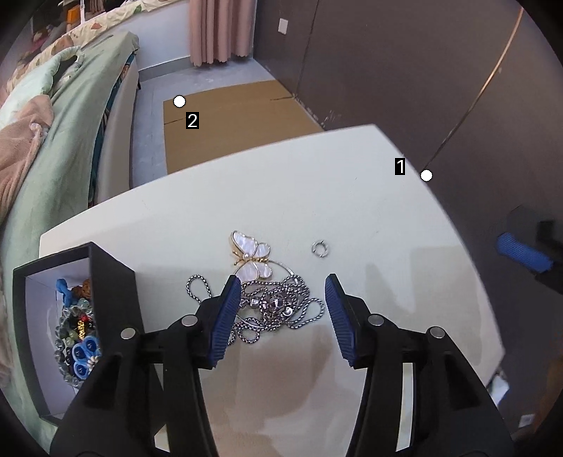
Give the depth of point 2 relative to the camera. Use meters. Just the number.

0.942

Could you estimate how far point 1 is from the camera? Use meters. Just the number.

0.531

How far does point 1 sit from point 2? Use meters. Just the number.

1.197

